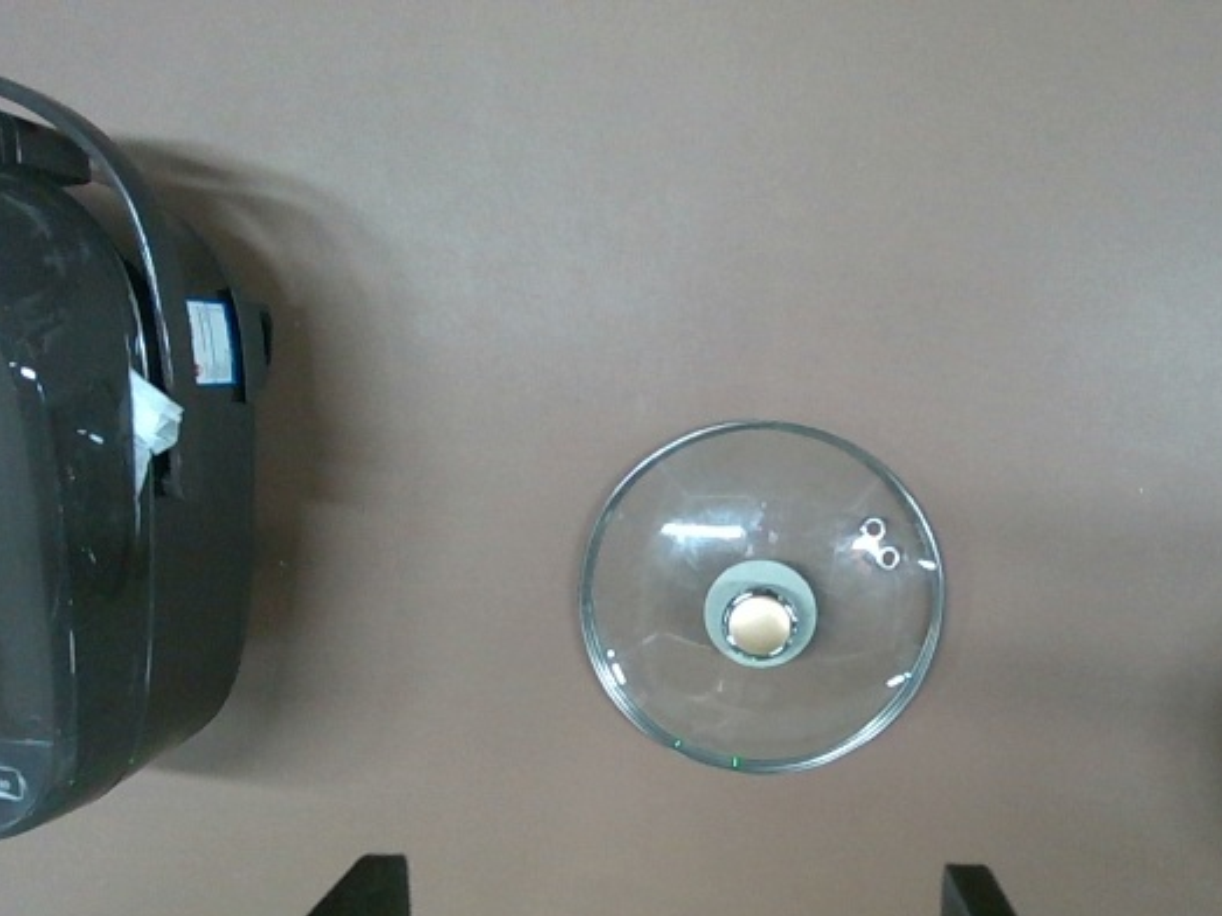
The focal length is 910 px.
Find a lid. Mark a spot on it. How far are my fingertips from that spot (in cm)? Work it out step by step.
Where the fingertips would meet: pixel (677, 913), depth: about 16.4 cm
Lid: pixel (765, 573), depth: about 57.5 cm
Ahead = object depth - fingertip depth = 57.5 - 16.4 = 41.1 cm
Right of the fingertips: about 3.0 cm
Down from the fingertips: about -6.1 cm
Distance = sqrt(ahead^2 + right^2 + down^2) = sqrt(41.1^2 + 3.0^2 + (-6.1)^2) = 41.7 cm
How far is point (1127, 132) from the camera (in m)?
0.537
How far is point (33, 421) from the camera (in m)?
0.406
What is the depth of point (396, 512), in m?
0.603
